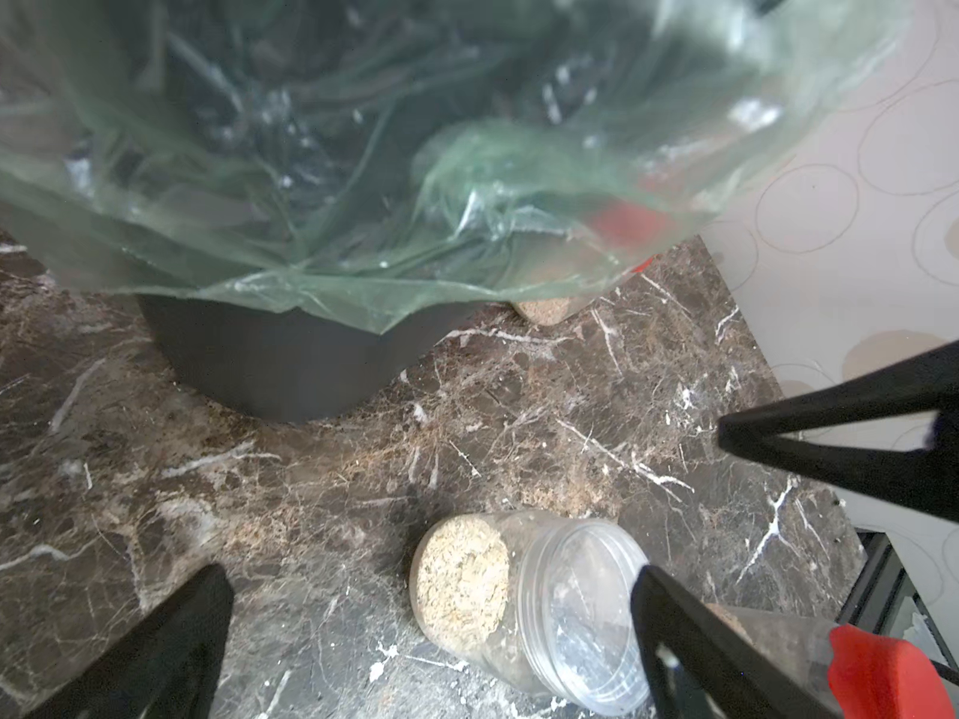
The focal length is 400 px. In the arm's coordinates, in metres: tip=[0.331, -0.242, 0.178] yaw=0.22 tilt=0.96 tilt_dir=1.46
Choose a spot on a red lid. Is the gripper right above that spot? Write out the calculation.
Red lid: pixel (884, 680)
Going straight down, the gripper lands at: (308, 566)
Error right in the image ≈ 0.308 m
Error up in the image ≈ -0.058 m
Image right, in the arm's axes = (cos(yaw), sin(yaw)) = (cos(0.22), sin(0.22)) = (0.976, 0.218)
Image up, in the arm's axes = (-sin(yaw), cos(yaw)) = (-0.218, 0.976)
Move = error right × image right + error up × image up = 0.308 × (0.976, 0.218) + (-0.058) × (-0.218, 0.976) = (0.313, 0.011) m
Target = tip + move = (0.331, -0.242) + (0.313, 0.011) = (0.644, -0.231) m
Distance to move = √(0.313² + 0.011²) = 0.313 m
Lined up (within 0.02 m)? 0.313 ≥ 0.02, so no
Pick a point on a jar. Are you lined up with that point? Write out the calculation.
Jar: pixel (561, 645)
Going straight down, the gripper lands at: (308, 566)
Error right in the image ≈ 0.073 m
Error up in the image ≈ -0.023 m
Image right, in the arm's axes = (cos(yaw), sin(yaw)) = (cos(0.22), sin(0.22)) = (0.976, 0.218)
Image up, in the arm's axes = (-sin(yaw), cos(yaw)) = (-0.218, 0.976)
Move = error right × image right + error up × image up = 0.073 × (0.976, 0.218) + (-0.023) × (-0.218, 0.976) = (0.076, -0.007) m
Target = tip + move = (0.331, -0.242) + (0.076, -0.007) = (0.407, -0.249) m
Distance to move = √(0.076² + (-0.007)²) = 0.076 m
Lined up (within 0.02 m)? 0.076 ≥ 0.02, so no
